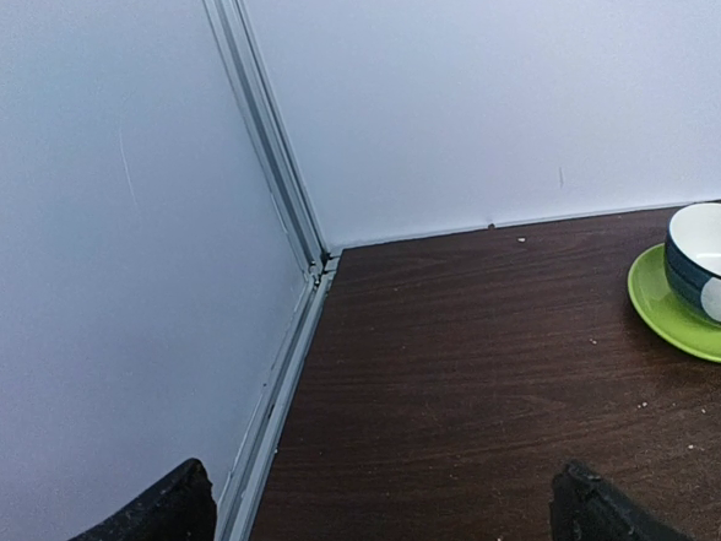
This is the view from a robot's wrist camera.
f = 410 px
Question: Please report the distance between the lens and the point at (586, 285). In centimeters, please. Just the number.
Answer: 32.2

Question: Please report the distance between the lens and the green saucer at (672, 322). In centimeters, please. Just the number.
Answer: 24.5

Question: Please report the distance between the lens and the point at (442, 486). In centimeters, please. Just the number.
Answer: 21.7

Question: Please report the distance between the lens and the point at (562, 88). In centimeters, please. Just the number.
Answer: 36.9

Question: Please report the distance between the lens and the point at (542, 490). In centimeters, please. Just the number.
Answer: 19.5

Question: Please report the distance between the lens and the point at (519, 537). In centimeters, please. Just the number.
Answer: 17.6

